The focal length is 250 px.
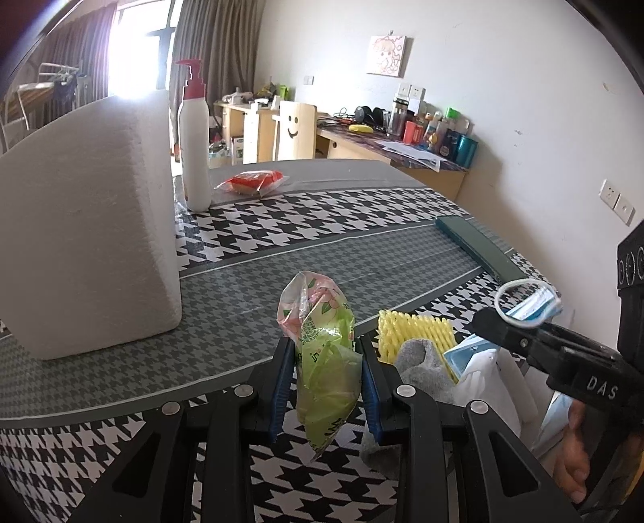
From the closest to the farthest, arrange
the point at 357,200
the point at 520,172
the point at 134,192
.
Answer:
the point at 134,192, the point at 357,200, the point at 520,172

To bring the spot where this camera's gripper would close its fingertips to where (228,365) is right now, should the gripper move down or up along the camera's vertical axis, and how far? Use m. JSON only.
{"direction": "down", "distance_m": 0.023}

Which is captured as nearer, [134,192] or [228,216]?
[134,192]

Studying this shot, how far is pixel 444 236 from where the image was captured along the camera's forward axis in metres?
0.338

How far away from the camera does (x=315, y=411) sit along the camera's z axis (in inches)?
3.35

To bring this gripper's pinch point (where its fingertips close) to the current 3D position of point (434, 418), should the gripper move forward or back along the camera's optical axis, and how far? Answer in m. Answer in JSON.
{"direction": "back", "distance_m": 0.071}

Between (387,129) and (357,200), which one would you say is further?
(387,129)

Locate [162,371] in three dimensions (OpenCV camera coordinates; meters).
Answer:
(-0.112, 0.064, 0.137)

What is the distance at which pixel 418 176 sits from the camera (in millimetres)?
734

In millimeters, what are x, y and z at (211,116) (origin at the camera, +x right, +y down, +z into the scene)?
(-1346, -1973, 2285)

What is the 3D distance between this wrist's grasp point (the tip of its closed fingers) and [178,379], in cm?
10.3

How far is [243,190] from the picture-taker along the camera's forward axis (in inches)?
12.99

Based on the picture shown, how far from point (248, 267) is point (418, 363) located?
0.552 ft

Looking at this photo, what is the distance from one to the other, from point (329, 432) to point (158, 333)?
0.148m

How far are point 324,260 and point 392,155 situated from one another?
635 millimetres

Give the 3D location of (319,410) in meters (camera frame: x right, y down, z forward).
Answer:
(-0.001, 0.049, 0.085)

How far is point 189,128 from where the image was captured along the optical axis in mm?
215

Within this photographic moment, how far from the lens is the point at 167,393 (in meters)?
0.127

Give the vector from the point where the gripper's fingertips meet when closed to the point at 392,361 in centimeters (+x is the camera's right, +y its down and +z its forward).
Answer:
(4.8, 2.2, 3.2)

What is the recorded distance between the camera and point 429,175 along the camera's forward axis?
772 millimetres

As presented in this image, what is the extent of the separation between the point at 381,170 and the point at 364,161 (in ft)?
0.192

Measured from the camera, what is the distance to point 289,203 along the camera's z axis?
1.089 ft

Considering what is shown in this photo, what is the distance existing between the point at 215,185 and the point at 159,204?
23.9cm

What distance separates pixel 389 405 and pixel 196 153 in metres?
0.307

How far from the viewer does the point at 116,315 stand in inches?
4.84

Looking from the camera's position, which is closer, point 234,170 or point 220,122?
point 234,170

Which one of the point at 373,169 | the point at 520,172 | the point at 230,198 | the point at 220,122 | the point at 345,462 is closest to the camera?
the point at 345,462
